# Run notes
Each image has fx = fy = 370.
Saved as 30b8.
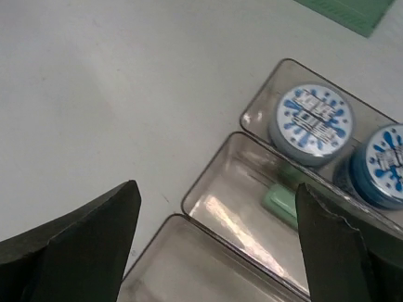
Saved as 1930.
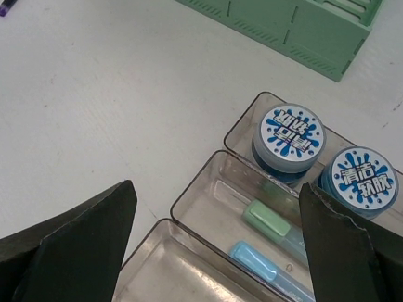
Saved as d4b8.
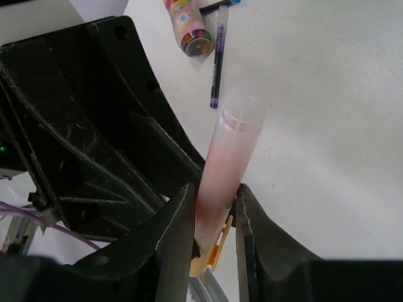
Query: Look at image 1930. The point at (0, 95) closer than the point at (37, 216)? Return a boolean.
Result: false
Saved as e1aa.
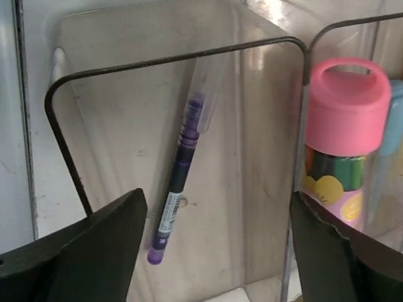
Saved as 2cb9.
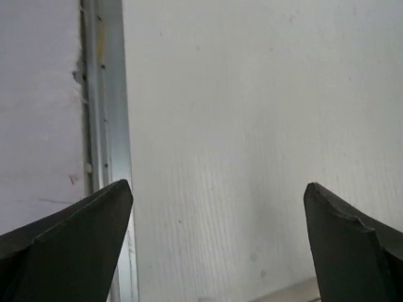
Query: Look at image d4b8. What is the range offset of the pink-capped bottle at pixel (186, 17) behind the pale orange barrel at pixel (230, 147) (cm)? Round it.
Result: 38 cm
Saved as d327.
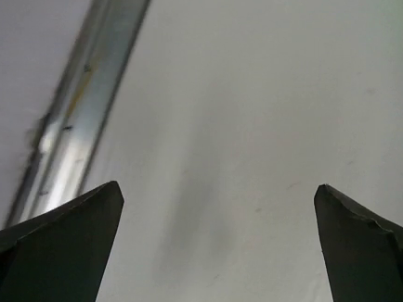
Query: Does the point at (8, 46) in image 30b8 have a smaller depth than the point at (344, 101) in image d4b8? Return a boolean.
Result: false
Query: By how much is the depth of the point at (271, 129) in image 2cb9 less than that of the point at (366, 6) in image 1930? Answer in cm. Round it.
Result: 19 cm
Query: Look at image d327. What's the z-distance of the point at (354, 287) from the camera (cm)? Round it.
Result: 10 cm
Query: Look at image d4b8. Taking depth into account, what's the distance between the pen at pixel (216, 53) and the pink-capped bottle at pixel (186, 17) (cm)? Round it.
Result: 7 cm
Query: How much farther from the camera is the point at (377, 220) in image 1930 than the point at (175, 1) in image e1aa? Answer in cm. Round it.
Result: 22 cm
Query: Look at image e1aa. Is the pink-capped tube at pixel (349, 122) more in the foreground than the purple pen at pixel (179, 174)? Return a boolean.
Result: true
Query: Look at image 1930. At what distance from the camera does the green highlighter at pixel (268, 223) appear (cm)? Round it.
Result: 34 cm
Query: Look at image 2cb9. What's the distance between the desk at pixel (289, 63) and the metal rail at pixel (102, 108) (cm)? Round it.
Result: 17 cm
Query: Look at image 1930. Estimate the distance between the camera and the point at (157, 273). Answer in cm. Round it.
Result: 33 cm
